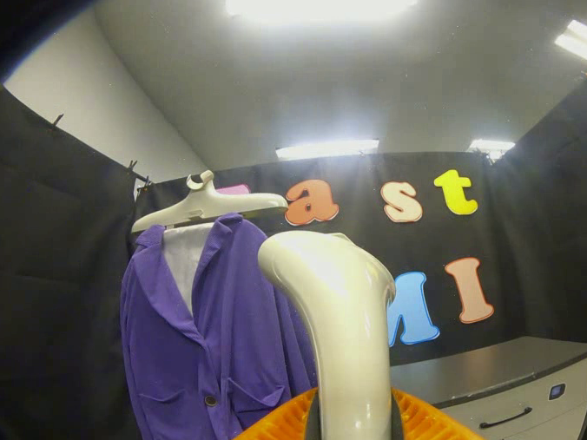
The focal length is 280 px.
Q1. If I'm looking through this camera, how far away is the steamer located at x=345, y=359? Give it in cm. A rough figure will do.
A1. 10cm.

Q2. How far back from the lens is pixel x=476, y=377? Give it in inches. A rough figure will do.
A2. 15in.

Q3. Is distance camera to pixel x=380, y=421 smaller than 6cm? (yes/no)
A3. No.

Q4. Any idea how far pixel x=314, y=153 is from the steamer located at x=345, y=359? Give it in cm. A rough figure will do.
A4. 345cm.

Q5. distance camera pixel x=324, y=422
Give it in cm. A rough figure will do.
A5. 9cm.

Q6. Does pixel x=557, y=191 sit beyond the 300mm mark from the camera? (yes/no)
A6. Yes.

